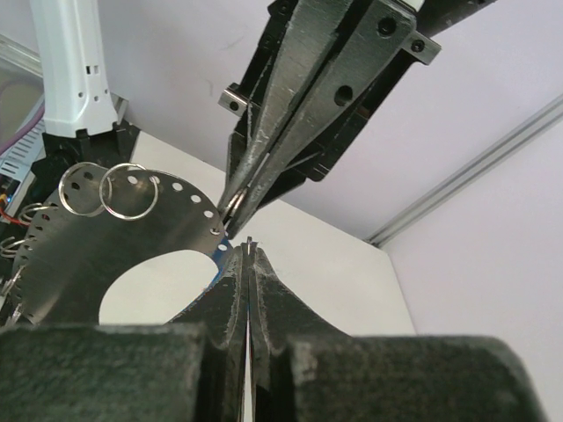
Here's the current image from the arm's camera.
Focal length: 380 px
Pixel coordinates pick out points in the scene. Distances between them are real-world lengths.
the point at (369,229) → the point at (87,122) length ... 32.1 inches
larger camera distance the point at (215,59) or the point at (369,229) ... the point at (369,229)
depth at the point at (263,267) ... 4.7 inches
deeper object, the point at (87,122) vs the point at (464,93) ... the point at (464,93)
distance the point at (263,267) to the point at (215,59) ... 25.3 inches
